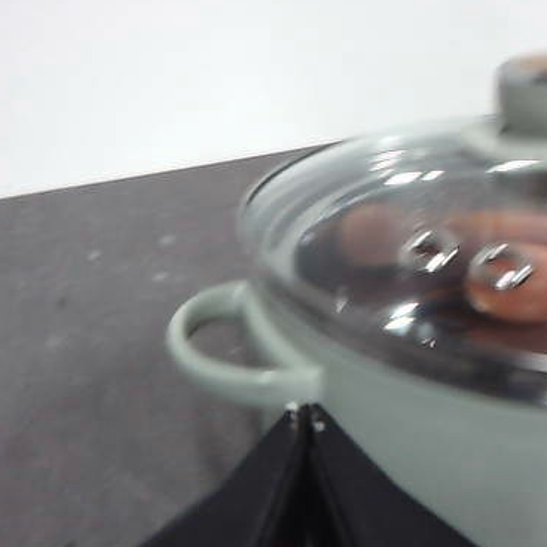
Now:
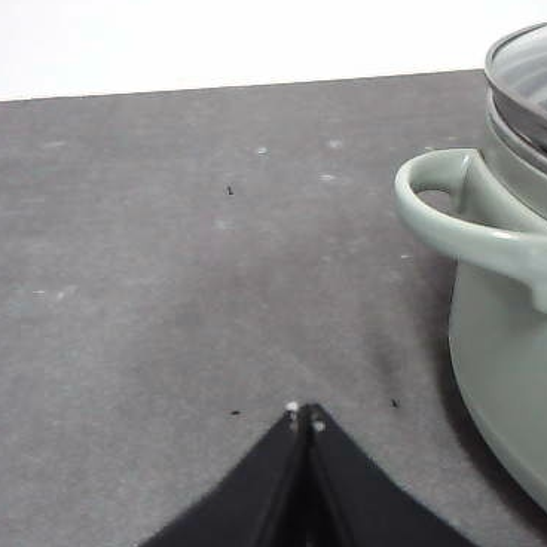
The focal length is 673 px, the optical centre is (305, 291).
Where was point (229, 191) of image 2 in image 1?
[62, 303]
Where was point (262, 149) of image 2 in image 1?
[95, 254]
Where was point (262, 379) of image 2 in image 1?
[96, 505]
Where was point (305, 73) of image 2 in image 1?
[136, 168]
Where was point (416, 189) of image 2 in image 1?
[193, 328]
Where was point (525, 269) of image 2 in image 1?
[276, 401]
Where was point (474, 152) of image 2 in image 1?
[247, 283]
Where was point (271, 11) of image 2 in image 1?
[93, 114]
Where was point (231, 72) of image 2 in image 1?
[61, 174]
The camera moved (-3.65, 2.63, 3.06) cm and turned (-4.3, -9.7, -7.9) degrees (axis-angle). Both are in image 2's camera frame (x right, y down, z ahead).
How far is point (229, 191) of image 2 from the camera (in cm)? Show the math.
Match in image 1: (62, 303)
Lens distortion: small
Without the rotation = (62, 303) rotated by (4.3, 9.7, 7.9) degrees = (188, 229)
Parallax in x = 188 - 229 = -41 px
Pixels from centre = 188 - 305 = -117 px
Depth = (focal length × move right - pixels from centre × move ahead) / parallax = (673 × (-3.65) - (-117) × 3.06) / (-41) = (-2456.45 - (-358.02)) / (-41) = -2098.43 / (-41) = 51.2 cm
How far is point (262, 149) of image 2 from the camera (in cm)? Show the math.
Match in image 1: (95, 254)
Lens distortion: small
Without the rotation = (95, 254) rotated by (4.3, 9.7, 7.9) degrees = (224, 185)
Parallax in x = 224 - 262 = -38 px
Pixels from centre = 224 - 305 = -81 px
Depth = (focal length × move right - pixels from centre × move ahead) / parallax = (673 × (-3.65) - (-81) × 3.06) / (-38) = (-2456.45 - (-247.86)) / (-38) = -2208.59 / (-38) = 58.1 cm
